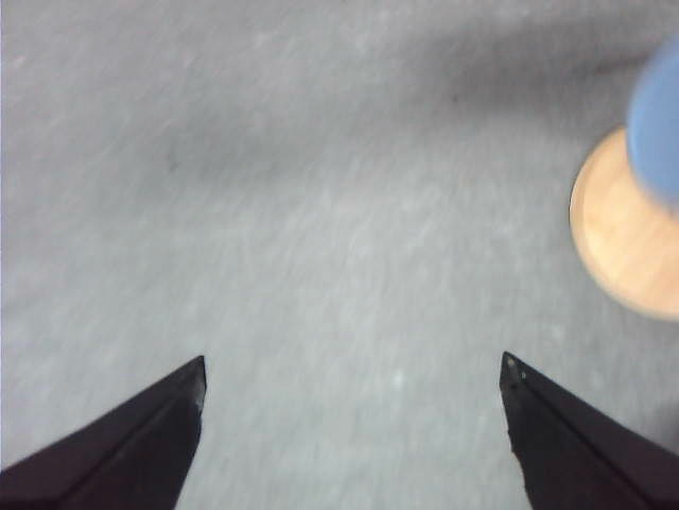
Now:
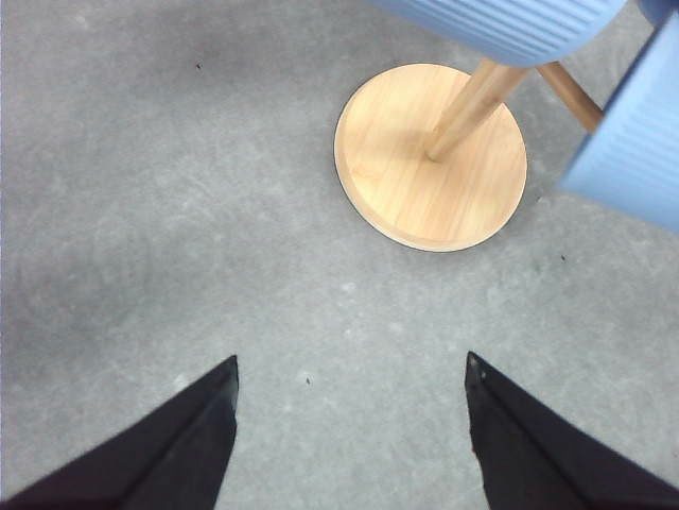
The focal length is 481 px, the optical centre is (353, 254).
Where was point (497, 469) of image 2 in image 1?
on the gripper
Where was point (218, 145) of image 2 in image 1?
[460, 179]
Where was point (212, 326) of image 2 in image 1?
[431, 342]
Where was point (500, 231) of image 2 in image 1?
out of view
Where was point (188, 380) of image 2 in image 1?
[406, 382]
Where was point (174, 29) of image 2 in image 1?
[439, 58]
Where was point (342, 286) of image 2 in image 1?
[551, 331]
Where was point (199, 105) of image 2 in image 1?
[450, 138]
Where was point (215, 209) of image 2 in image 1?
[449, 240]
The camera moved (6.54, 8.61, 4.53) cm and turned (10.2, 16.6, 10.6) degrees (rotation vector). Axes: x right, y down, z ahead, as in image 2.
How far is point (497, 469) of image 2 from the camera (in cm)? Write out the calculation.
Match in image 1: it moves with the camera, so can't triangulate
Depth ≈ 10.2 cm
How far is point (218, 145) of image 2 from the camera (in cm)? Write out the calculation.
Match in image 1: (460, 179)
Lens distortion: small
Without the rotation = (460, 179) rotated by (-10.2, -16.6, -10.6) degrees = (312, 261)
Shift in y = 261 - 145 = 116 px
Pixels from centre = 261 - 254 = 7 px
Depth = (focal length · move down - pixels from centre · move ahead) / shift = (481 · 8.61 - 7 · 4.53) / 116 = (4141.41 - 31.71) / 116 = 4109.7 / 116 = 35.4 cm
